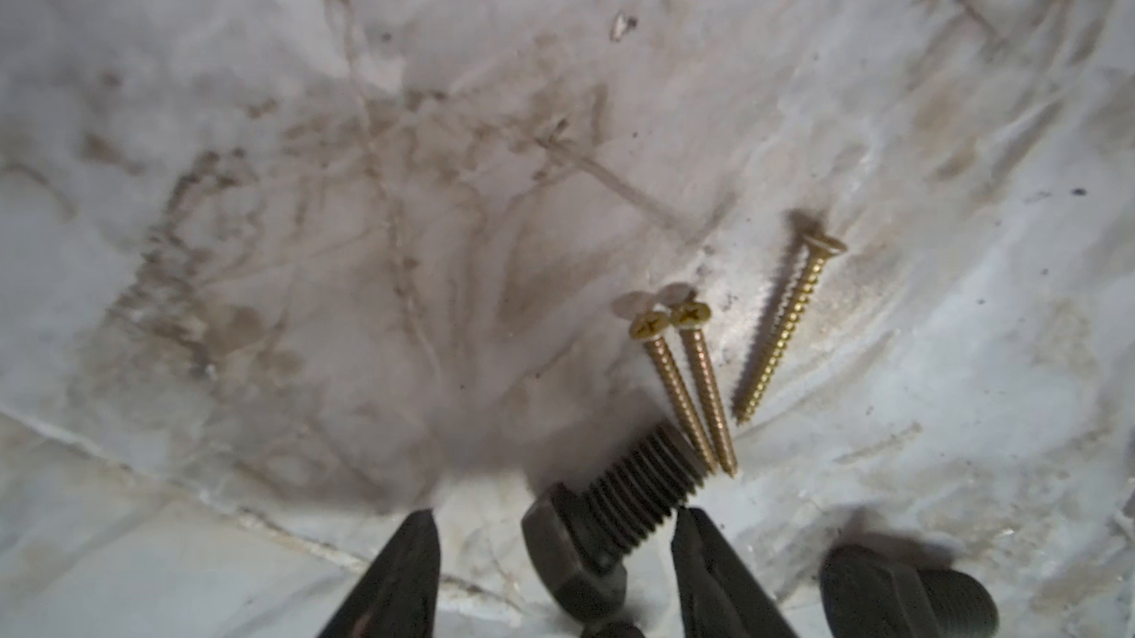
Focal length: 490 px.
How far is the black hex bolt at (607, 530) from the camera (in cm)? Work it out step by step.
Real size ≈ 3.5 cm
Endpoints: (542, 580), (701, 461)
Size in pixels = sqrt((701 - 542)^2 + (580 - 461)^2) = 199 px
Depth = focal length * real size / size in pixels = 490 * 3.5 / 199 = 8.6 cm
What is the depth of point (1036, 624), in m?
0.13
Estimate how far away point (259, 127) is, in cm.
7.6
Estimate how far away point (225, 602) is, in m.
0.11
